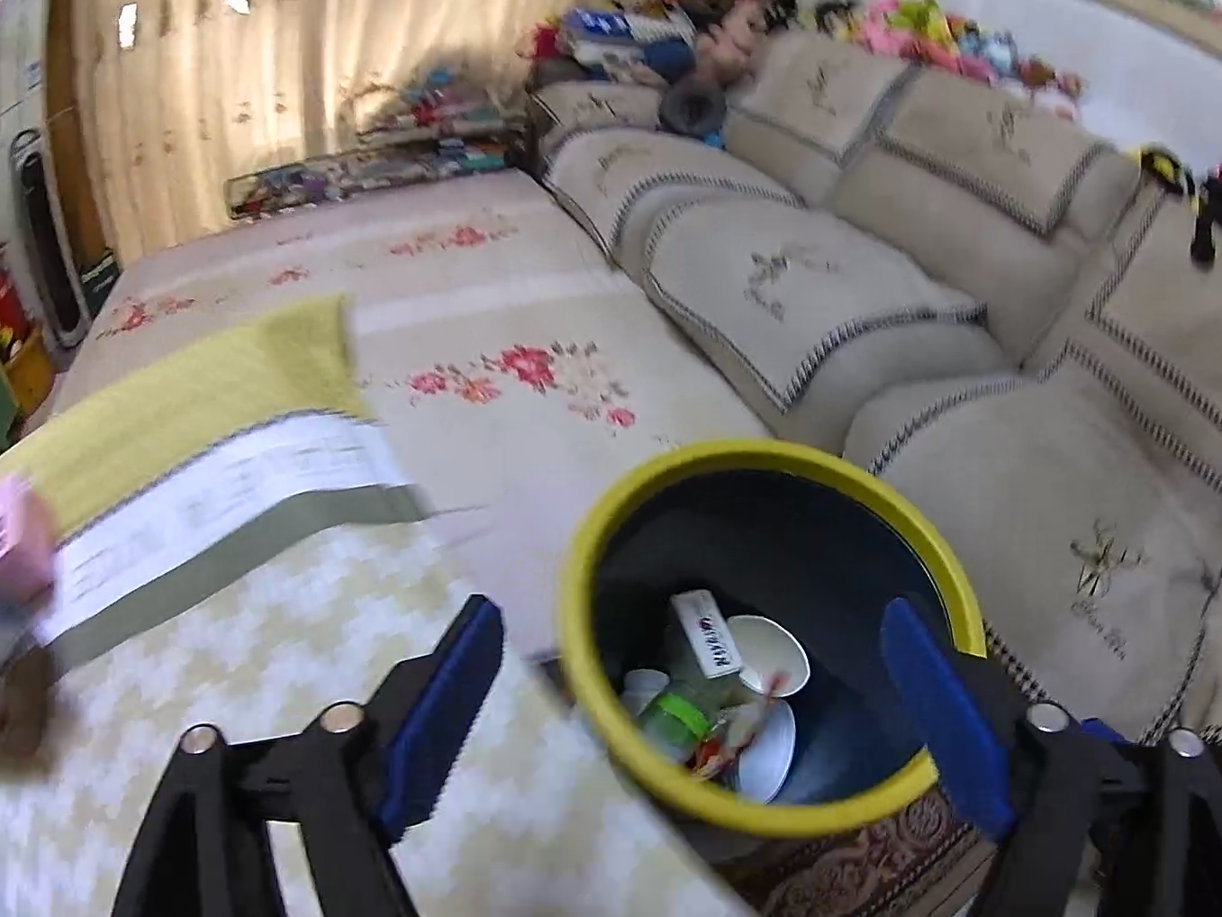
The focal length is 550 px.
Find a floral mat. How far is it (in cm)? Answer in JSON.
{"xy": [476, 319], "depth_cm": 123.2}
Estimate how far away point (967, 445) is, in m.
0.742
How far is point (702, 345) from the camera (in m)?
1.205
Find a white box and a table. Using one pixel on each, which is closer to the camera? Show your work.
White box: pixel (710, 636), depth ≈ 39.1 cm
Table: pixel (242, 661), depth ≈ 14.8 cm
Comparison: 14.8 < 39.1
Answer: table
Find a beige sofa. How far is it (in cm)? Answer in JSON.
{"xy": [1008, 274], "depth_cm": 107.0}
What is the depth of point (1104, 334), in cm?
89.9
